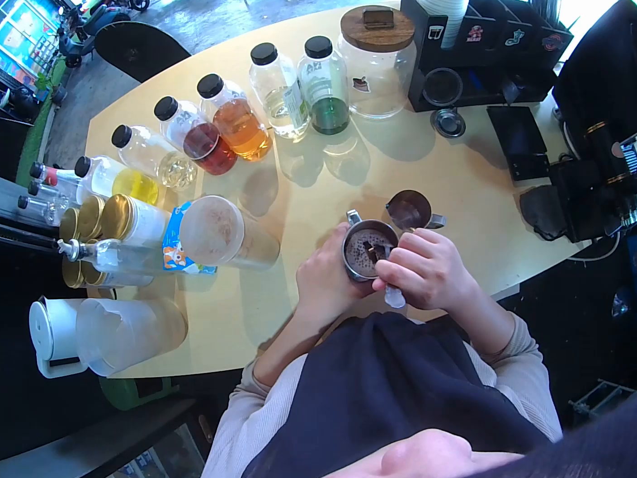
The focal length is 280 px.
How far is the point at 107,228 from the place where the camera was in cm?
40.6

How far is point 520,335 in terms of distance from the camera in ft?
1.025

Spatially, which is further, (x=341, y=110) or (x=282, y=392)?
(x=341, y=110)

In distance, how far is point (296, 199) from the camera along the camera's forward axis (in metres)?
0.541

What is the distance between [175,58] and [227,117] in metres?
0.593

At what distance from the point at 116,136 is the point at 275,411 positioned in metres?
0.473

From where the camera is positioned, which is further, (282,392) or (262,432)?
(282,392)

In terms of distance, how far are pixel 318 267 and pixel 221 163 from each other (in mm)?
337

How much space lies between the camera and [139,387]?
1131mm

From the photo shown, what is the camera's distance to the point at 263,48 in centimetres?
34.2

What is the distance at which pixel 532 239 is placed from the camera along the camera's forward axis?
471mm

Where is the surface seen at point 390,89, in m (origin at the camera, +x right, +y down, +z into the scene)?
(0.159, -0.331, 0.536)

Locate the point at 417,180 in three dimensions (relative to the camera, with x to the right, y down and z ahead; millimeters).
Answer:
(198, -117, 526)

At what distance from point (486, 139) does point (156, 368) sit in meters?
0.918

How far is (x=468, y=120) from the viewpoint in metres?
0.521

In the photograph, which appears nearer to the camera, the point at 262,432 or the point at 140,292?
the point at 262,432

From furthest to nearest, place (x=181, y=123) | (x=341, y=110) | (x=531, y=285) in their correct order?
(x=531, y=285) → (x=341, y=110) → (x=181, y=123)

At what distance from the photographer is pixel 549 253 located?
1.519 feet

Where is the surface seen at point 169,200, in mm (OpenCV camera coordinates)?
(-349, -90, 577)

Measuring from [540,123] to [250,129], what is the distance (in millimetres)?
680

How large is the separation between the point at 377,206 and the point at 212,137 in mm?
338

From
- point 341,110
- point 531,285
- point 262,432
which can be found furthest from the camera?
point 531,285

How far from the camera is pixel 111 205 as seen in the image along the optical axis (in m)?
0.407
